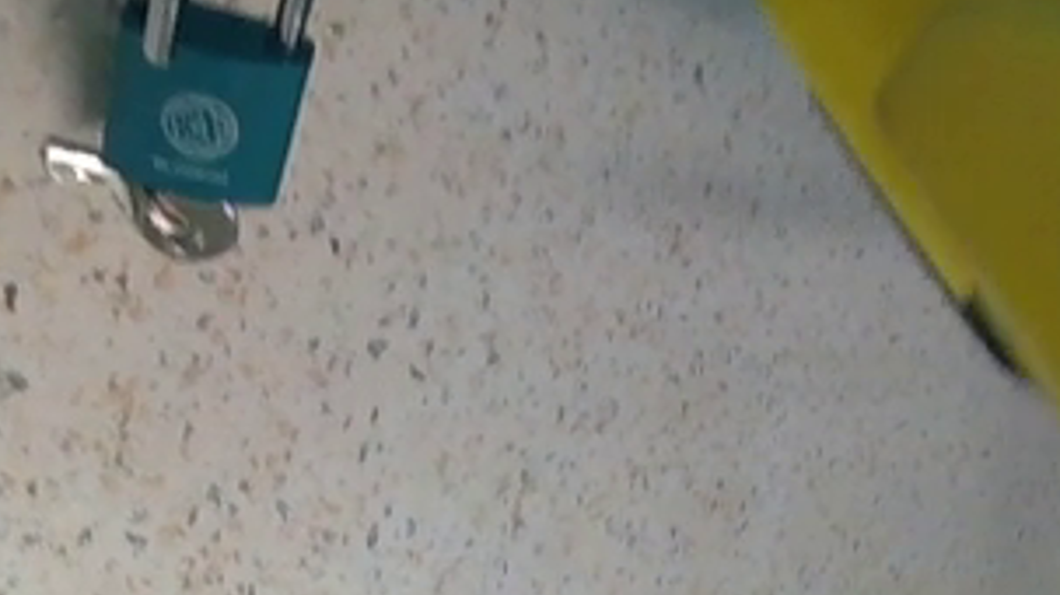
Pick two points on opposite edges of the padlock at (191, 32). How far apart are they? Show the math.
Physical size ≈ 2.4 cm
Edge pixels: (123, 18), (308, 58)
Apparent size = √((308 - 123)² + (58 - 18)²) = 189 px
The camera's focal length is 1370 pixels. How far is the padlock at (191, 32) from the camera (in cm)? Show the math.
Depth = focal length · physical size / apparent size = 1370 · 2.4 / 189 = 17.4 cm
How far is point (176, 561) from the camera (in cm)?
21.2
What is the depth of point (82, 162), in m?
0.188
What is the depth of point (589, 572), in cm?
29.8
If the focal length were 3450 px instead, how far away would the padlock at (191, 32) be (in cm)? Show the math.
Depth = focal length · physical size / apparent size = 3450 · 2.4 / 189 = 43.8 cm
